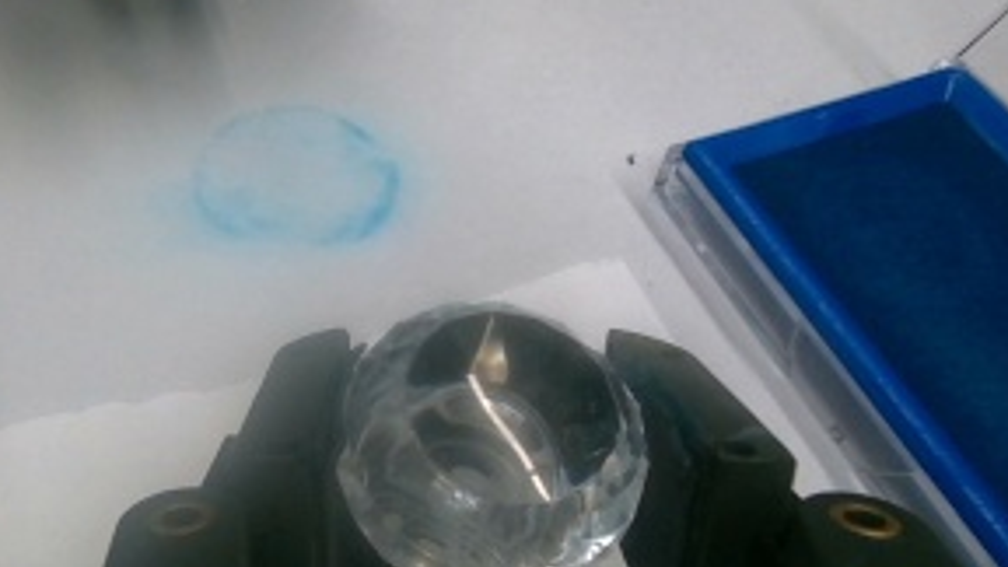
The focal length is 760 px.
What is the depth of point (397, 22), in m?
0.21
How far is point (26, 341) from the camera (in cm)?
15.5
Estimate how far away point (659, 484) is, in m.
0.09
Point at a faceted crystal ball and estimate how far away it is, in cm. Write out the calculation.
Position in the image: (495, 453)
Edge pixels: (345, 408), (634, 504)
Apparent span = sqrt((634 - 345)^2 + (504 - 408)^2) = 305 px
True span ≈ 3.5 cm
Distance from the camera = focal length * true span / apparent span = 760 * 3.5 / 305 = 8.7 cm
